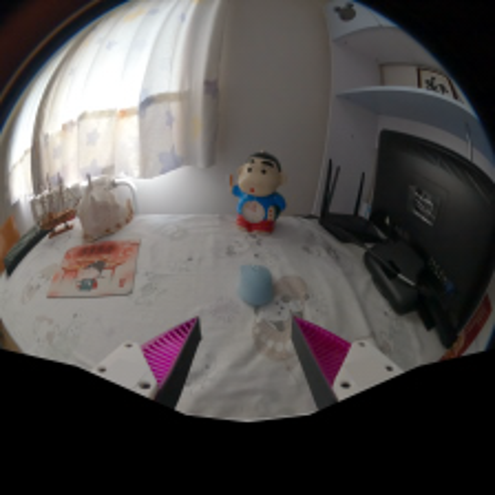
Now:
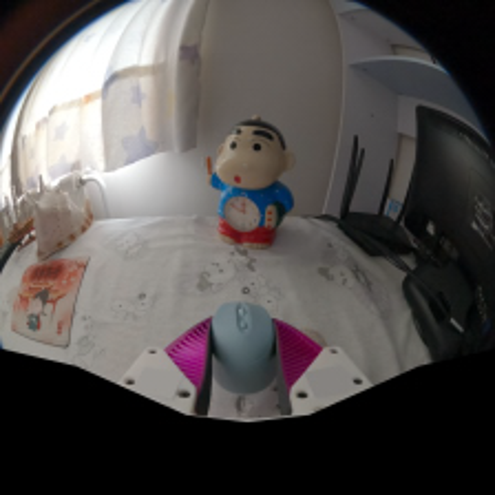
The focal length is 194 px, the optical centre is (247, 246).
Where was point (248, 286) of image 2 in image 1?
[258, 253]
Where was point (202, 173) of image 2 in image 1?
[220, 185]
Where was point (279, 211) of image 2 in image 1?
[276, 210]
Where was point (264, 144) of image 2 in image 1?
[268, 170]
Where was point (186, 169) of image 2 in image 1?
[206, 180]
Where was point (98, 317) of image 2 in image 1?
[158, 271]
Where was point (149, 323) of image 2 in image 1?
[198, 272]
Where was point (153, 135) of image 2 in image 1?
[180, 152]
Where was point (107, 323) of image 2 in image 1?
[167, 274]
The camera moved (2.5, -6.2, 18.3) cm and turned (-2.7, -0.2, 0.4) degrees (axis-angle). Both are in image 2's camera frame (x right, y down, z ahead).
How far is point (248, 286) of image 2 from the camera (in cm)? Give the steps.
Match in image 1: (258, 253)
Lens distortion: small
With the camera's turn undone = (258, 253) rotated by (2.7, 0.2, -0.4) degrees = (259, 244)
Parallax in y = 244 − 286 = -42 px
Pixels from centre = 244 − 246 = -2 px
Depth = (focal length × move down − pixels from centre × move ahead) / parallax = (194 × (-6.2) − (-2) × 18.3) / (-42) = (-1202.8 − (-36.6)) / (-42) = -1166.2 / (-42) = 27.8 cm
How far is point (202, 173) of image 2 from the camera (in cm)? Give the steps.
Match in image 1: (220, 185)
Lens distortion: too large to triangulate
Estimated depth ≈ 58.4 cm
